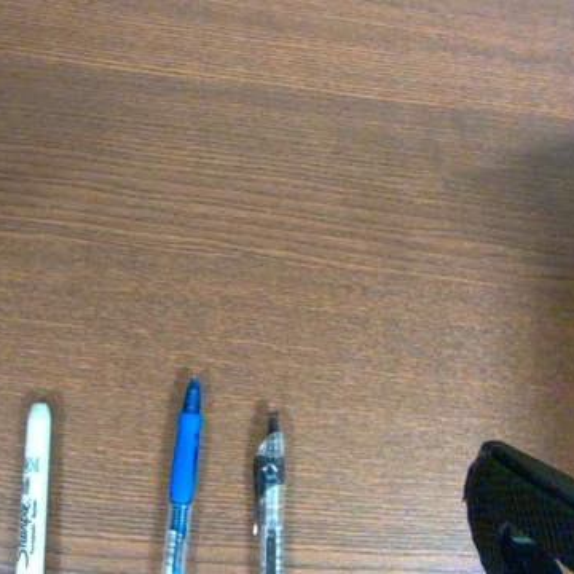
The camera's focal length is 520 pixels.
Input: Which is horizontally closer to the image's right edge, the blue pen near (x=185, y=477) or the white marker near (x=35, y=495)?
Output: the blue pen
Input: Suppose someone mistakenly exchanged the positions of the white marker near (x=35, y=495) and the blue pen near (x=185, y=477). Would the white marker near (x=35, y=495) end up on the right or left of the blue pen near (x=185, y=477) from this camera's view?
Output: right
